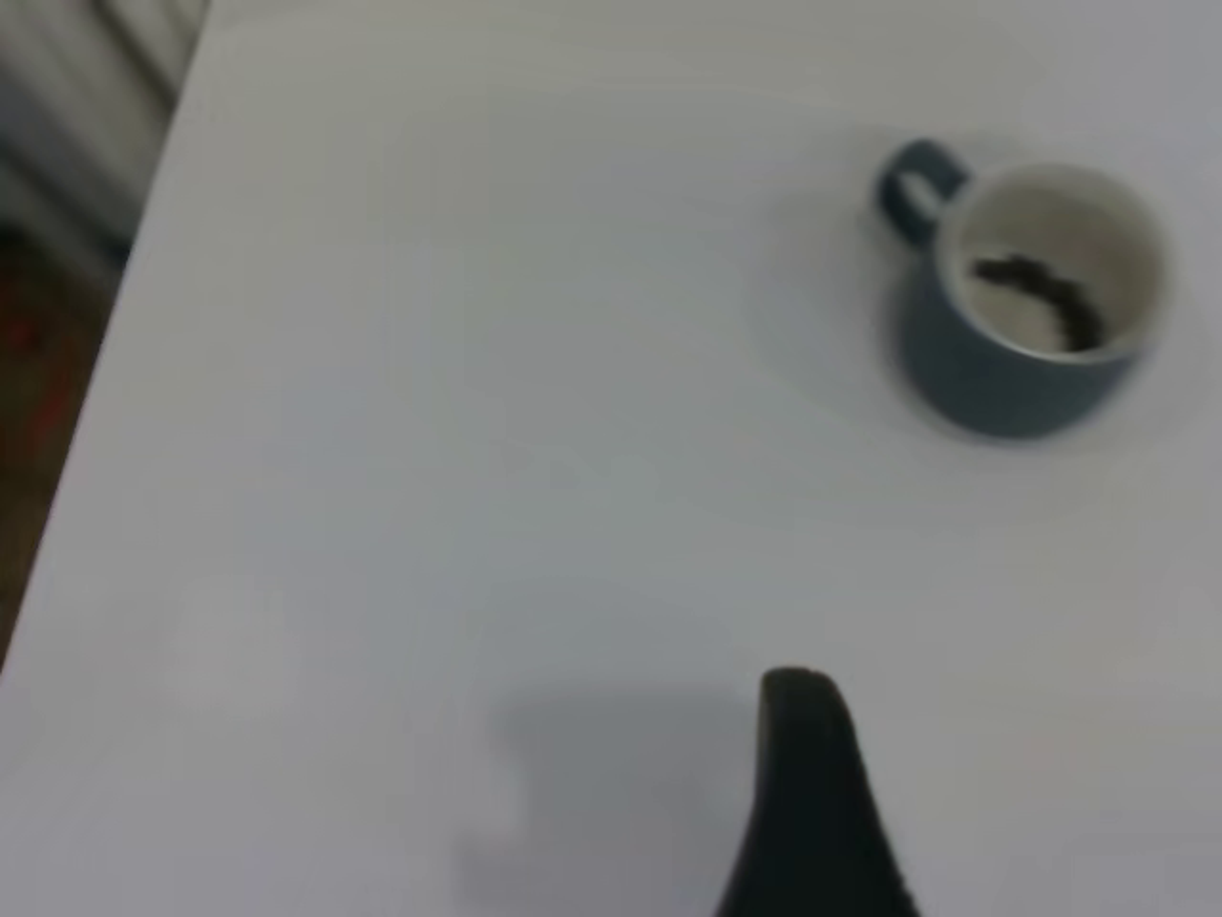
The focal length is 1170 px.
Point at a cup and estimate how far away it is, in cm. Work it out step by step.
Position in the image: (1033, 300)
Edge pixels: (989, 433), (1035, 164)
Span in pixels = √((1035 - 989)² + (433 - 164)²) = 273 px
True span ≈ 10.6 cm
Distance = focal length · true span / span in pixels = 1170 · 10.6 / 273 = 45.4 cm
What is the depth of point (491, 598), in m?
0.49
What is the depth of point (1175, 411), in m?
0.49
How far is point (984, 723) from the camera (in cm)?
46.5
